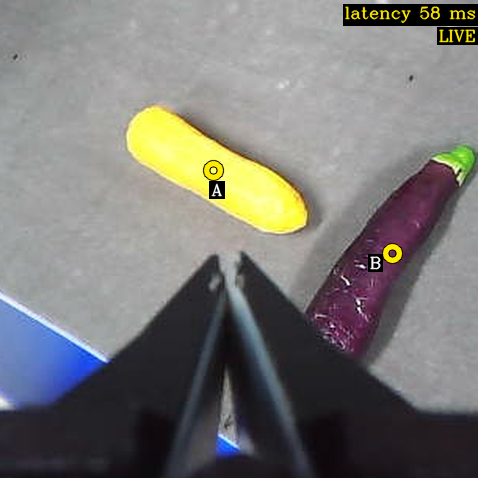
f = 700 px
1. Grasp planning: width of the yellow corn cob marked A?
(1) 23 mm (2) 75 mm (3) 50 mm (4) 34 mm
4
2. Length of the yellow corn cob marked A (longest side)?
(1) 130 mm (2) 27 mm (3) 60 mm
1
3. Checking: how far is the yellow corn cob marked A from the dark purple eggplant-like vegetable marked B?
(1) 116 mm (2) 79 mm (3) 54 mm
1
